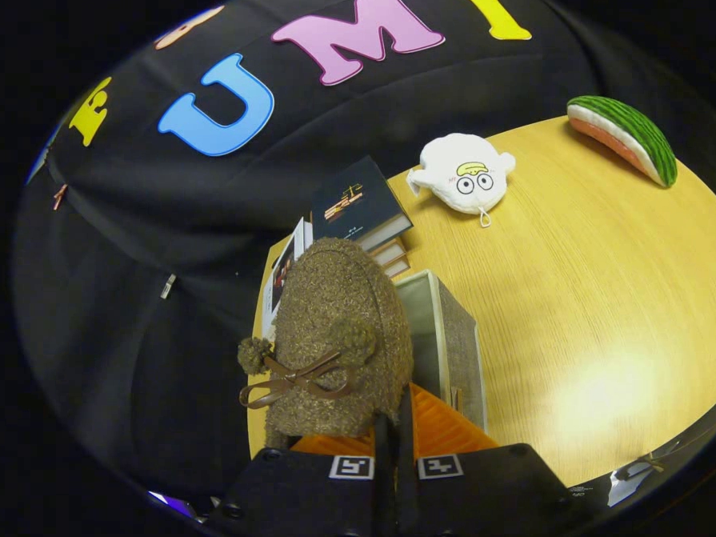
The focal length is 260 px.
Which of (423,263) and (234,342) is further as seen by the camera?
(234,342)

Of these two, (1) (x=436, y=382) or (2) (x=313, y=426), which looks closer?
(2) (x=313, y=426)

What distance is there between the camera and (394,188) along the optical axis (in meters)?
0.633

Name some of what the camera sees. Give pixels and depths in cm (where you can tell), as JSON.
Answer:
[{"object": "white plush toy", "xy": [464, 174], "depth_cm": 37.6}, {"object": "fuzzy brown shoe", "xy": [341, 336], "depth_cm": 11.9}, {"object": "little bow", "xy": [294, 382], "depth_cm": 11.1}, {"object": "watermelon slice toy", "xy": [625, 137]}, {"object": "storage box", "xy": [446, 343], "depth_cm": 17.4}, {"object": "wooden table", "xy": [597, 303], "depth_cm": 22.9}]

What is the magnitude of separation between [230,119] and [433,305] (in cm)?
71.8

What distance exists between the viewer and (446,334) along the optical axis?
17.9 centimetres

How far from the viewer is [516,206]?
391 mm

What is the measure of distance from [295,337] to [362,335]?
0.036 metres

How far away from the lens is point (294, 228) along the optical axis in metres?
0.852

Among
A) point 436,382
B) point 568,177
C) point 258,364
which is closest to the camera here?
point 258,364

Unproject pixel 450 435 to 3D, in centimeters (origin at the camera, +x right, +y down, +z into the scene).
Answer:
(3.4, 7.6, 7.9)

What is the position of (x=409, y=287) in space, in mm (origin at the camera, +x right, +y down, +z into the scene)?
(43, 19, 218)

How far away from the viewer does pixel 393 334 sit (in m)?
0.125

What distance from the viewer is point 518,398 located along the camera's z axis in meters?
0.237

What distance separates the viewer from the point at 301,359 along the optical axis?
11.9 cm

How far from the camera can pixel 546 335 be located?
0.257 meters

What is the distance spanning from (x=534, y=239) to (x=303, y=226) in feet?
1.381

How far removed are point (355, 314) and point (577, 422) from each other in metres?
0.307
